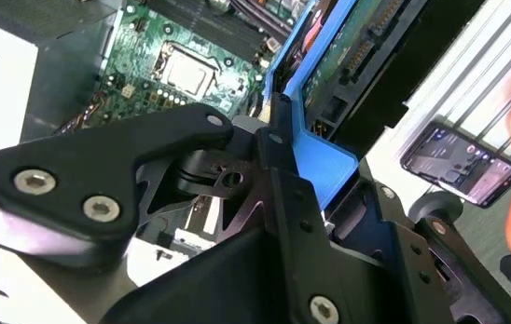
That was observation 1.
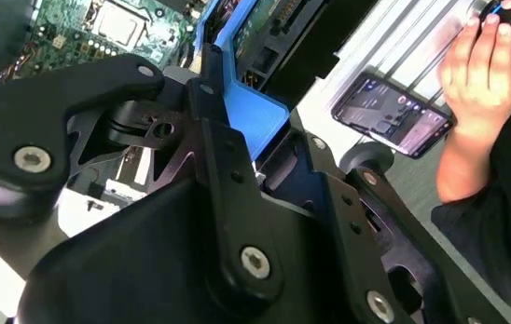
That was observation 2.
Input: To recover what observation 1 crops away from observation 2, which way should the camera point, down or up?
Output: down
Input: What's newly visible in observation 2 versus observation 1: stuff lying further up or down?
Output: down
